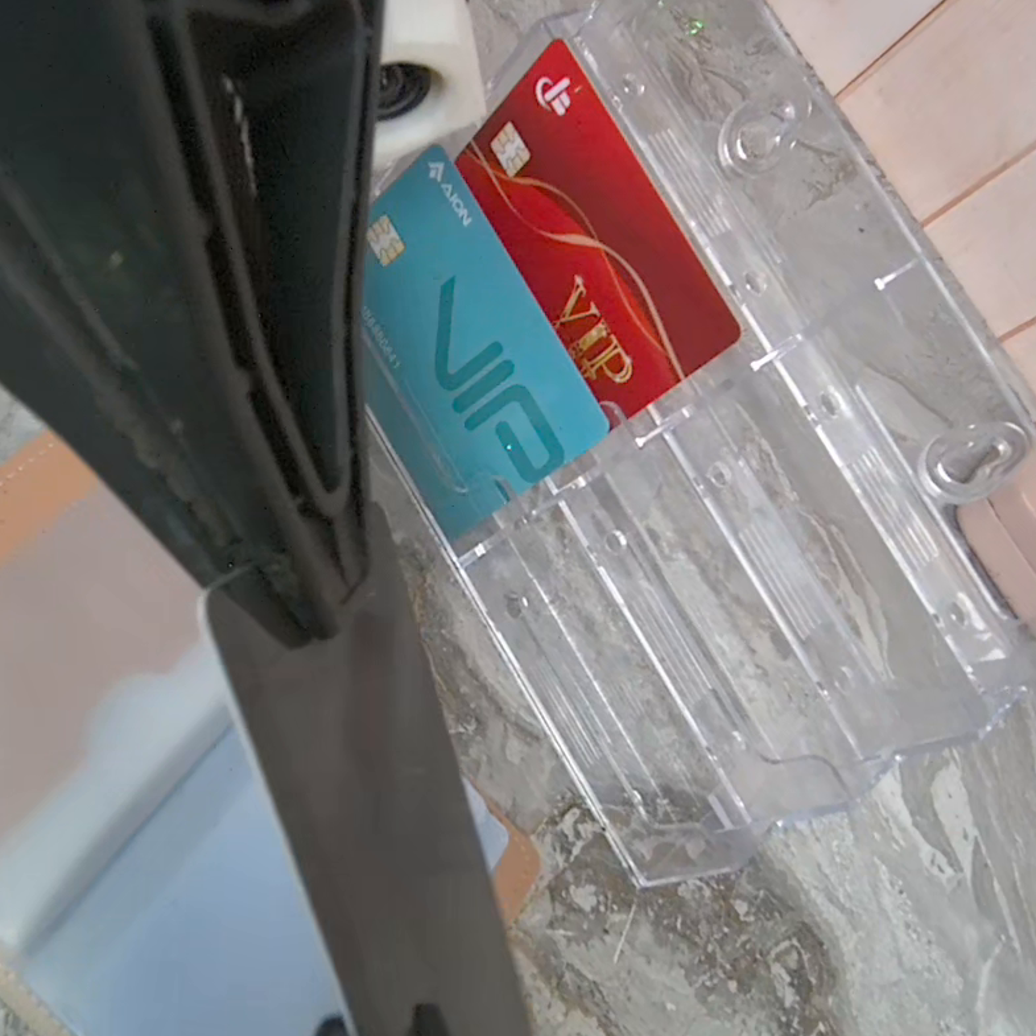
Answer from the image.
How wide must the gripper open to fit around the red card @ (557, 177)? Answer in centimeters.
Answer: ~4.0 centimeters
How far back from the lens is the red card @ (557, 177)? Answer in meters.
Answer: ~0.239 meters
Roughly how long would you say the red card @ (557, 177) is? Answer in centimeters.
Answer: ~8.5 centimeters
